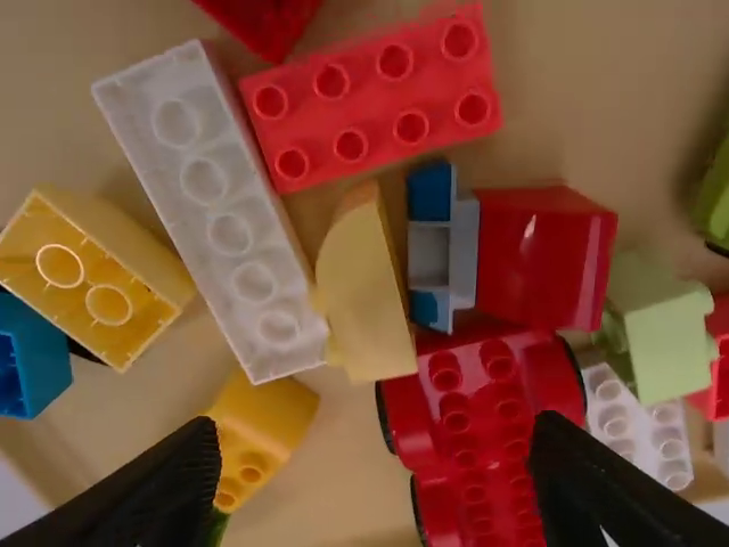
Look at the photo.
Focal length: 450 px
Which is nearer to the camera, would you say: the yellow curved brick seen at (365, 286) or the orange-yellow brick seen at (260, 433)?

The yellow curved brick

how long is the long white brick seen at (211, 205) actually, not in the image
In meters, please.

0.101 m

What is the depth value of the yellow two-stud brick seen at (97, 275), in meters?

0.127 m

